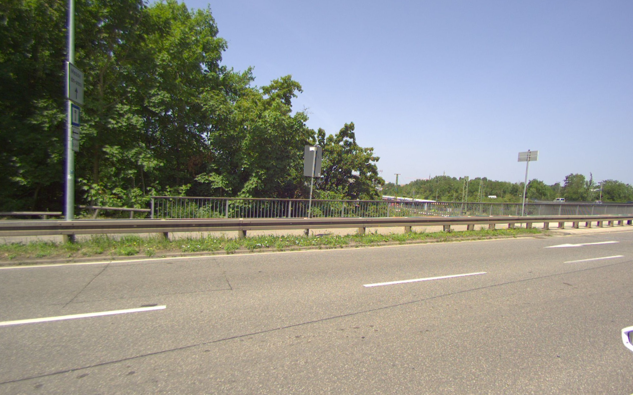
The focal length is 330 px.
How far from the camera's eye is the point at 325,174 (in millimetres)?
18257

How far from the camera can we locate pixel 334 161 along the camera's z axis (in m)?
16.9

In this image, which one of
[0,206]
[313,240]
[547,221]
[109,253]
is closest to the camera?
[109,253]

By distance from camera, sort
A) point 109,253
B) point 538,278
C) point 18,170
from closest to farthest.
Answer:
1. point 538,278
2. point 109,253
3. point 18,170

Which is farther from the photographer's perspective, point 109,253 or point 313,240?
point 313,240

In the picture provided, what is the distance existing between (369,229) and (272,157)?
459 centimetres

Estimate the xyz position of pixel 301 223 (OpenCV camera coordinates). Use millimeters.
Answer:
(-434, 744, 9709)

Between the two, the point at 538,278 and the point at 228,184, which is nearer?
the point at 538,278

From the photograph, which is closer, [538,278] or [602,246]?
[538,278]

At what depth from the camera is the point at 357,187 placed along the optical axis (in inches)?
675

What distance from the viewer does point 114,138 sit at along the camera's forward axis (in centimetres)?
1192

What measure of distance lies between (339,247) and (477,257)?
3558mm

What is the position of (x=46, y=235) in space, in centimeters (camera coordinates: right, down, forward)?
(-714, 97, 875)

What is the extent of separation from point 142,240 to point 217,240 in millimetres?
1745

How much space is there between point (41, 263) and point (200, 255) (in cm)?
301

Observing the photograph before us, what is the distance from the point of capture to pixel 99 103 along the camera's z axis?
11156mm

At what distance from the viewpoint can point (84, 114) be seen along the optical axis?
427 inches

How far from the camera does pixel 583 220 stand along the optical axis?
17554 mm

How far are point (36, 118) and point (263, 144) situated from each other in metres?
6.96

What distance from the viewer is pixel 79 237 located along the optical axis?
8.69m

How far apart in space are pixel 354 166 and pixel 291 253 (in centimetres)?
888

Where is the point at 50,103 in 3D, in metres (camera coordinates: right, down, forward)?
(-9.21, -3.14, 11.46)

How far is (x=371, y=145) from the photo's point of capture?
19616mm
